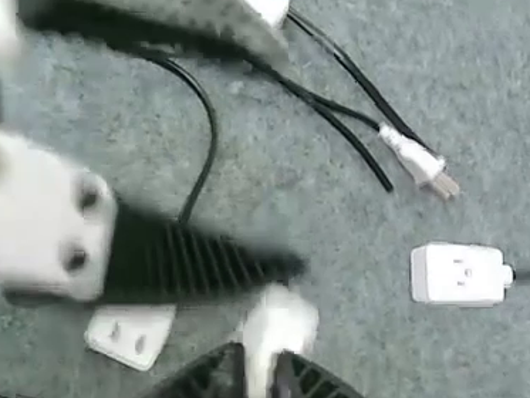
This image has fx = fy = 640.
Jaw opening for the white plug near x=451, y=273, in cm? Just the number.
3.2
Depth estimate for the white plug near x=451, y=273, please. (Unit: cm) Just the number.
33.9
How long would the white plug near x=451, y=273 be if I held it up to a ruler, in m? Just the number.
0.058
